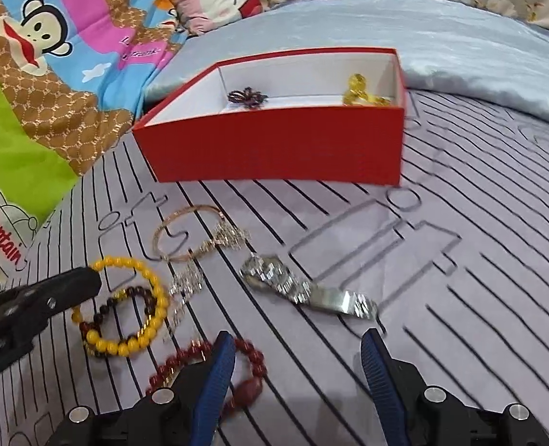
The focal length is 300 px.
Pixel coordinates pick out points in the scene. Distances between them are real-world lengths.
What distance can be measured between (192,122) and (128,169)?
0.155 meters

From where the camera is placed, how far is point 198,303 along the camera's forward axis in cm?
18.1

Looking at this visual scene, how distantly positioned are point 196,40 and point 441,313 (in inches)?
33.72

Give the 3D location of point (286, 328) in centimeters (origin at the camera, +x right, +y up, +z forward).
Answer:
(0.6, -5.8, 15.7)

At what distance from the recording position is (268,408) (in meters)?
0.128

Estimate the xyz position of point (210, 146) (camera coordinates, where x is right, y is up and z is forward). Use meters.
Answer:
(-0.052, 0.063, 0.235)

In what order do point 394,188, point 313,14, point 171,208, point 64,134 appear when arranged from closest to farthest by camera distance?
point 394,188 → point 171,208 → point 64,134 → point 313,14

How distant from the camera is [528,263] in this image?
141mm

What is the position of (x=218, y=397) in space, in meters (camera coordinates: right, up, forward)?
(-0.020, -0.058, 0.087)

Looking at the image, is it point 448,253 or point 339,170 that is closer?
point 448,253

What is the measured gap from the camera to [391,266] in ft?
0.549

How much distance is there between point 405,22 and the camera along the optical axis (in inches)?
20.96

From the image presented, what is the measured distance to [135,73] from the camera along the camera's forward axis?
0.492 m

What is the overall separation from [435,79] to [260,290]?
1.078 feet

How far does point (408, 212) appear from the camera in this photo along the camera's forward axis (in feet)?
0.631

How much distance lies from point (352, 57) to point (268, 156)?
7.39 inches

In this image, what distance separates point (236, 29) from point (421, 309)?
2.734 ft

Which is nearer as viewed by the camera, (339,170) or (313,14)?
(339,170)

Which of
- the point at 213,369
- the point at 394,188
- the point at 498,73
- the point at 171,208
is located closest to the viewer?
the point at 213,369

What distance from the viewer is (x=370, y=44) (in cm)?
39.9

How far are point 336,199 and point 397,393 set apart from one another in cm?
15.9

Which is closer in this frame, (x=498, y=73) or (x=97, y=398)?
(x=97, y=398)

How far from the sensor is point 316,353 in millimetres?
143
